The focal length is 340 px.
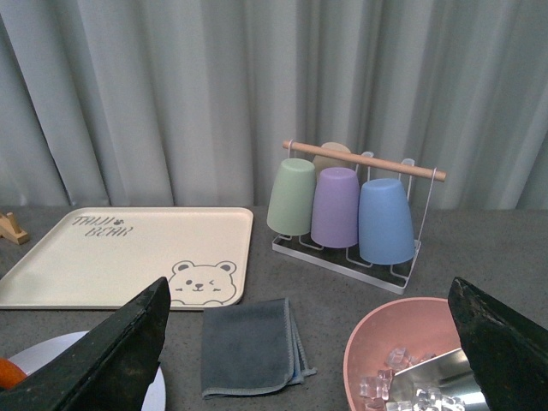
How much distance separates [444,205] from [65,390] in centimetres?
79.6

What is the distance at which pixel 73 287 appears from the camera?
1.752 ft

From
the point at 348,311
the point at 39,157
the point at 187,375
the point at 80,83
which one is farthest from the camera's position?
the point at 39,157

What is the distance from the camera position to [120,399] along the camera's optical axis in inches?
2.93

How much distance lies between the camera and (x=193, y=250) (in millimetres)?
610

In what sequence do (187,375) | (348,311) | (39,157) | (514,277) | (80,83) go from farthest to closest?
(39,157) > (80,83) > (514,277) > (348,311) > (187,375)

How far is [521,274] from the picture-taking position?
0.551 m

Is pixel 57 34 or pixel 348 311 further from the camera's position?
pixel 57 34

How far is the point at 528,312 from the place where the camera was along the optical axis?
482mm

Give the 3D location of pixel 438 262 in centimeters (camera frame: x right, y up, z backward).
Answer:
(28.1, -9.0, -58.0)

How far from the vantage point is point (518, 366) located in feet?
0.246

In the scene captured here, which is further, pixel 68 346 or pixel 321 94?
pixel 321 94

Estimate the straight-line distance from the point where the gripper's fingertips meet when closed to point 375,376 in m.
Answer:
0.324

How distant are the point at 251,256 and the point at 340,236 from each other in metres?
0.171

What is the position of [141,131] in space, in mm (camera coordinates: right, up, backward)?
(-255, 151, -654)

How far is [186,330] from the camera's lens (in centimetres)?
46.0

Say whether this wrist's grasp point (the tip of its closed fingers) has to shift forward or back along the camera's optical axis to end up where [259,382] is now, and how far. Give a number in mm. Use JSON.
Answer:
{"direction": "forward", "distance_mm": 286}

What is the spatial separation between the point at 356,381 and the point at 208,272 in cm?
30.5

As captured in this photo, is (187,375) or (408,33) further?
(408,33)

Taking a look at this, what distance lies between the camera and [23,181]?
2.375ft

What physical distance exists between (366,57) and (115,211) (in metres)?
0.590

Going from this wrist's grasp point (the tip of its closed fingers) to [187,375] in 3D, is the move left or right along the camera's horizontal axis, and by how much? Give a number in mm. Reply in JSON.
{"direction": "left", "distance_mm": 111}

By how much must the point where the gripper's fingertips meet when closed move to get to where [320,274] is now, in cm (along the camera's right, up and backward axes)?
(6.7, -8.3, -45.6)

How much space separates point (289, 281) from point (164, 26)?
0.474 metres

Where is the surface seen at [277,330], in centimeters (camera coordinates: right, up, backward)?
(0.4, -15.8, -44.6)

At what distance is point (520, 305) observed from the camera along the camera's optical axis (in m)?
0.495
